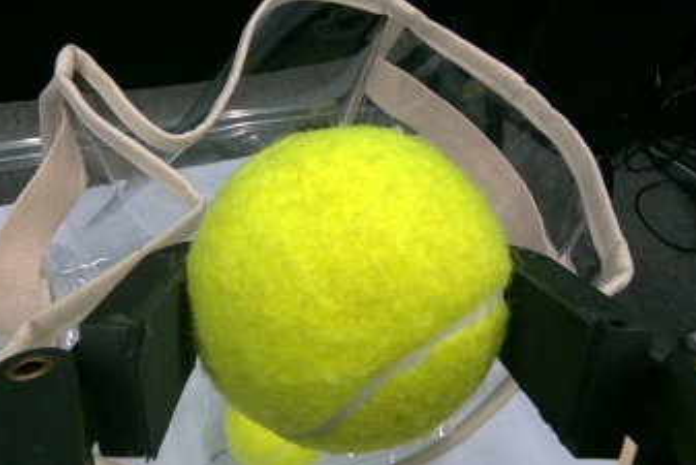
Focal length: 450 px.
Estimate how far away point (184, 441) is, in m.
0.297
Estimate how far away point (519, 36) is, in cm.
130.9
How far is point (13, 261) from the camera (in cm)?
21.0
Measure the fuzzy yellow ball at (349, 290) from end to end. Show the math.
Actual size ~ 6.0 cm
Endpoints: (349, 127), (349, 451)
Size in pixels = 451 - 127 = 324 px
